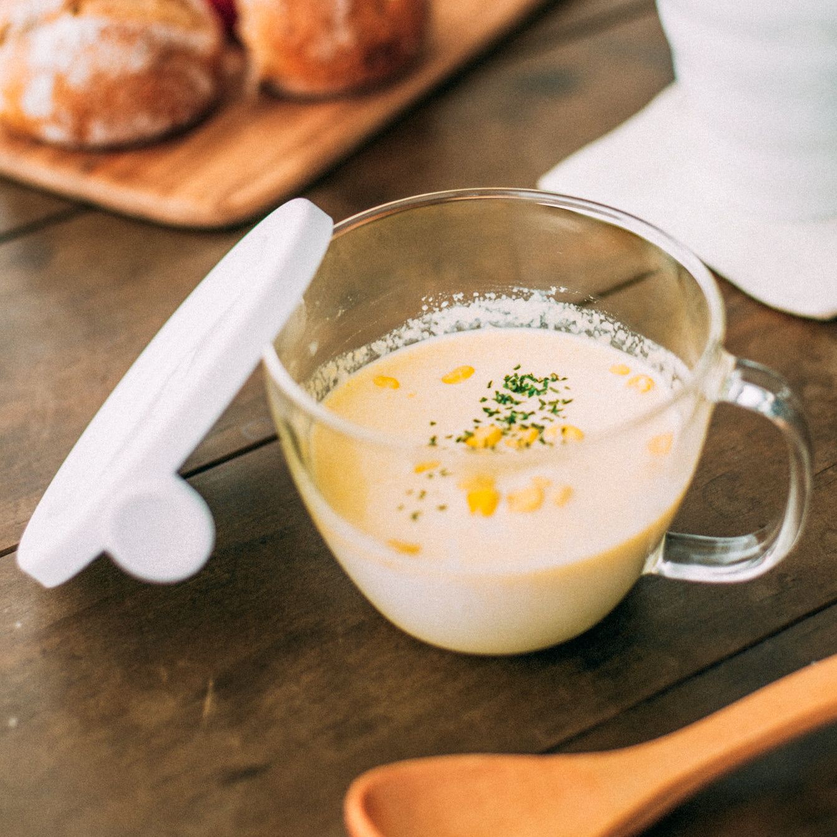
Q: Next, the distance between the surface at [474, 439] and the glass cup handle located at [771, 535]. I need it in millimeters.
A: 76 millimeters
Q: Next, the distance between the white plastic lid located at [171, 416] and the glass soup mug located at [566, 478]. I need it in millimeters.
A: 89 millimeters
Q: Next, the distance between the creamy corn soup located at [499, 476] and the surface at [234, 583]. I need it in millimeters.
A: 100 millimeters
Q: Next, the distance between the surface at [290, 587] and the surface at [607, 567]. I need it in millimeters.
A: 93 millimeters
Q: how far away is the glass cup handle located at [771, 535] from the camera in this shot
I need it in millimeters.
A: 341 millimeters
Q: Let me know the depth of the glass soup mug. I need it in millimeters.
A: 316 millimeters
